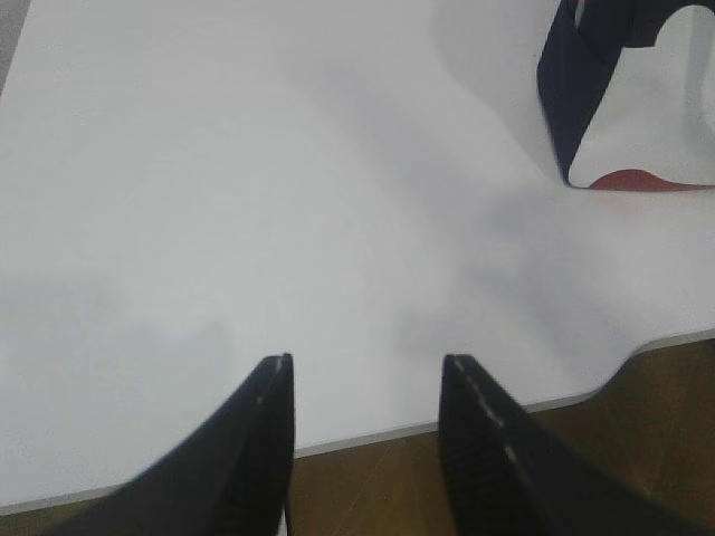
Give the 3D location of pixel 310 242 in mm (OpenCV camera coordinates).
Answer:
(-30, -5, 315)

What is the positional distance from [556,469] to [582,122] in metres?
0.280

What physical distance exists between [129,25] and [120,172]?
0.551 feet

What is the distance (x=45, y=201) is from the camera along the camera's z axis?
0.330m

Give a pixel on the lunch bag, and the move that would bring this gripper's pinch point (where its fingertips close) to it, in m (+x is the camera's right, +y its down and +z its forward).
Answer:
(626, 101), offset (0.139, -0.113, 0.174)

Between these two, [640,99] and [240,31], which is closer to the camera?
[640,99]

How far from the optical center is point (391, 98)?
1.307ft

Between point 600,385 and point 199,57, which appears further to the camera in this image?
point 199,57

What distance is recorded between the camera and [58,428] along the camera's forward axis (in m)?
0.251

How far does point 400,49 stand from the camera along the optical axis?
437mm

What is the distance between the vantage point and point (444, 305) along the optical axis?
0.293m

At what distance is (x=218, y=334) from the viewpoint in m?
0.278

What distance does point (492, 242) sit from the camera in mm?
320

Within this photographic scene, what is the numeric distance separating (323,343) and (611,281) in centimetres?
16.4

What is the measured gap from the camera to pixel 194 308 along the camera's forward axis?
28.7 centimetres

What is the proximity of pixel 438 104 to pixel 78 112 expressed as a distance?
0.250 meters

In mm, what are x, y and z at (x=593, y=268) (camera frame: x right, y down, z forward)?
(131, 9, 312)
